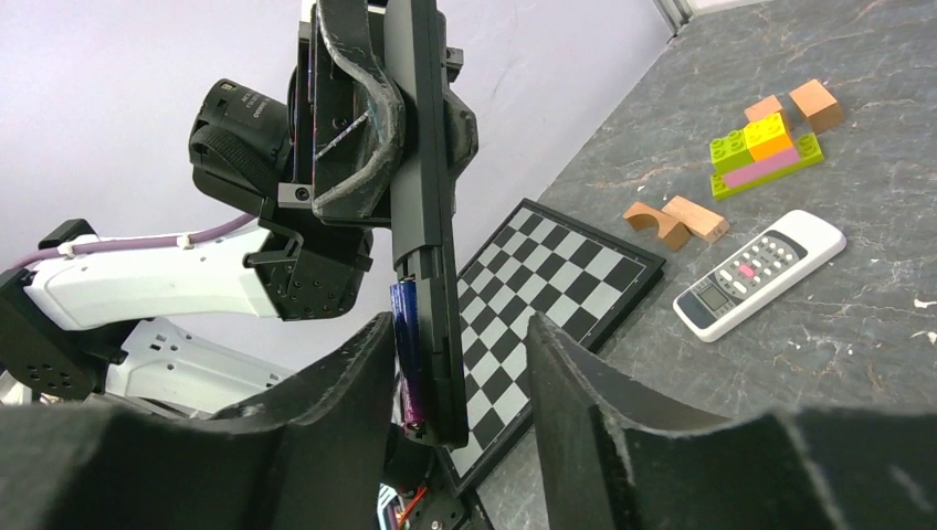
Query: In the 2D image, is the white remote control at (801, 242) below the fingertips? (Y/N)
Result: N
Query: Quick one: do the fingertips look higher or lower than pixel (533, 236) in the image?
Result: lower
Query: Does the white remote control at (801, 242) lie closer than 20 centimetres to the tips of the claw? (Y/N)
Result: N
